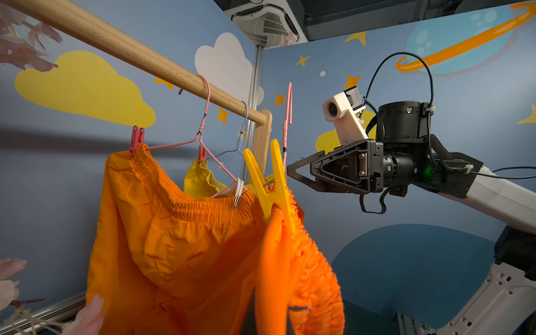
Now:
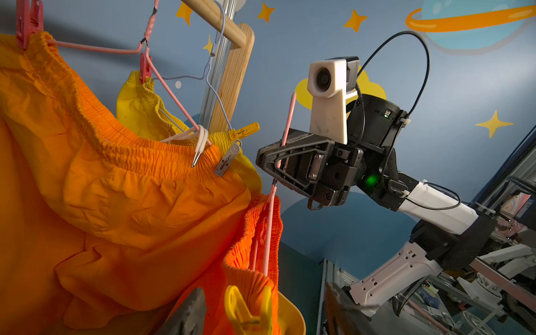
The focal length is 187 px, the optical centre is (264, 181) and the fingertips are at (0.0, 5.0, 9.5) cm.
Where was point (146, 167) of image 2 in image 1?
[200, 216]
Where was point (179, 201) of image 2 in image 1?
[226, 239]
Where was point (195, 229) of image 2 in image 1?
[240, 267]
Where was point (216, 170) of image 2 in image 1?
[252, 210]
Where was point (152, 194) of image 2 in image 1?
[205, 239]
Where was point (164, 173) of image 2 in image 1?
[214, 219]
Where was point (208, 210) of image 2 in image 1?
[249, 246]
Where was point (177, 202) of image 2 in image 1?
[224, 241]
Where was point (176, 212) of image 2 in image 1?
[224, 250]
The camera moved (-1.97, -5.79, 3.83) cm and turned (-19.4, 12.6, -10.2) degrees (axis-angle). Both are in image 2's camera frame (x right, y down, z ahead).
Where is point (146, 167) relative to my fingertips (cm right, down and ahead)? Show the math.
Same point in image 1: (200, 216)
Lens distortion: small, but non-square pixels can throw off triangulation
Estimated depth ≈ 25.6 cm
Right of the camera = (x − centre x) × depth / focal length = (146 − 264) × 25.6 / 187 = -16.2 cm
Down from the camera = (y − centre y) × depth / focal length = (167 − 181) × 25.6 / 187 = -1.9 cm
From the fingertips = (right, down, depth) − fingertips = (-16.2, -1.9, 25.6) − (0.0, 5.0, 9.5) = (-16.2, -6.9, 16.1) cm
Is that point where the fingertips would close? no
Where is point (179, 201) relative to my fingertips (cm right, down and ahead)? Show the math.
Same point in image 1: (226, 239)
Lens distortion: small, but non-square pixels can throw off triangulation
Estimated depth ≈ 25.9 cm
Right of the camera ≈ -11.7 cm
Down from the camera ≈ 2.5 cm
From the fingertips = (right, down, depth) − fingertips = (-11.7, 2.5, 25.9) − (0.0, 5.0, 9.5) = (-11.7, -2.5, 16.4) cm
Is that point where the fingertips would close? no
